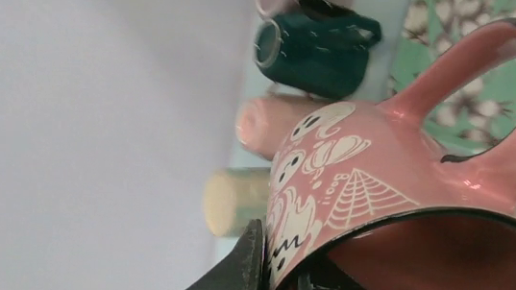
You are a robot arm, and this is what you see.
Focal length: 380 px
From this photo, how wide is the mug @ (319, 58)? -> 7.4 centimetres
